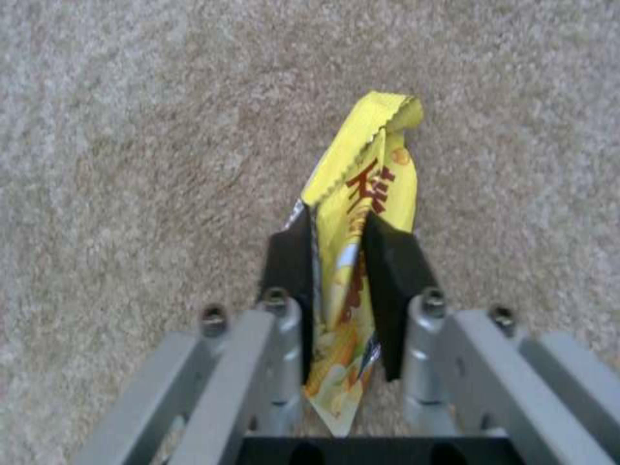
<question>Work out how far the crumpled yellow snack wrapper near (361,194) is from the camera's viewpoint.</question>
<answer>130 millimetres</answer>
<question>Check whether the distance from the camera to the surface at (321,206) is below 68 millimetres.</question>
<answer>no</answer>
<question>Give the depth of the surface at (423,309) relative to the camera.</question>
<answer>86 millimetres</answer>
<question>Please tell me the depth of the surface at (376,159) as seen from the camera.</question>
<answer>132 millimetres</answer>
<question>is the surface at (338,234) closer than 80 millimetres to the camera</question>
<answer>no</answer>
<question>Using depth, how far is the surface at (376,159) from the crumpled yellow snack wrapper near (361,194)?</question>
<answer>13 millimetres</answer>
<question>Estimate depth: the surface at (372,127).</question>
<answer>137 millimetres</answer>
